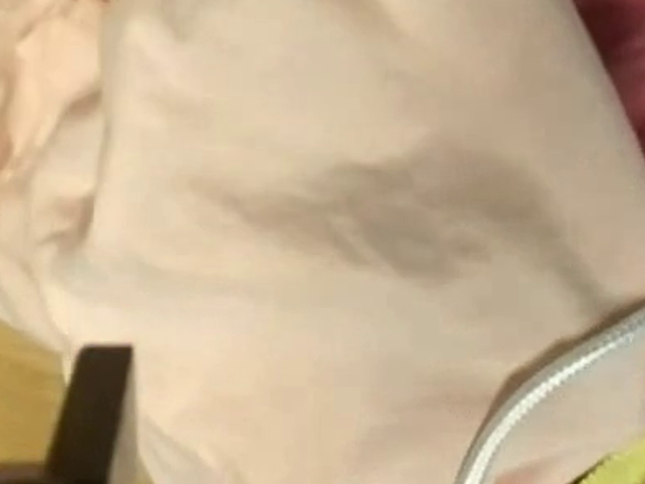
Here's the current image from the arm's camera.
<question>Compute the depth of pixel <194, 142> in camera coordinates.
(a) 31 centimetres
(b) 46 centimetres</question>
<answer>a</answer>
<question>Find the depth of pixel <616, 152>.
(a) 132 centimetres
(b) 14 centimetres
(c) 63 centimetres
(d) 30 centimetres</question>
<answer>d</answer>
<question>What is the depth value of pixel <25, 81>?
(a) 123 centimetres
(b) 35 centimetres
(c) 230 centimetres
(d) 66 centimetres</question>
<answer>b</answer>
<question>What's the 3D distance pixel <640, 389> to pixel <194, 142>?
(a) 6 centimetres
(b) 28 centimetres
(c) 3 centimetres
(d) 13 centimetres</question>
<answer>d</answer>
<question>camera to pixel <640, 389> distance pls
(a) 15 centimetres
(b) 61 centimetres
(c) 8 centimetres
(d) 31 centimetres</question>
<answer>d</answer>
